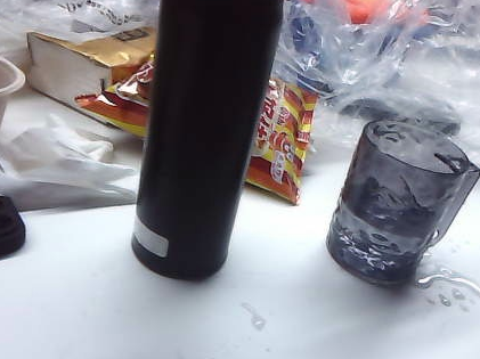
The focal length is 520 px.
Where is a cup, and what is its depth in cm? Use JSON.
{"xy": [409, 181], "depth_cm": 33.1}
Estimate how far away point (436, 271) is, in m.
0.407
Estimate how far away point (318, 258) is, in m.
0.385
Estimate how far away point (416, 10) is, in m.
0.531
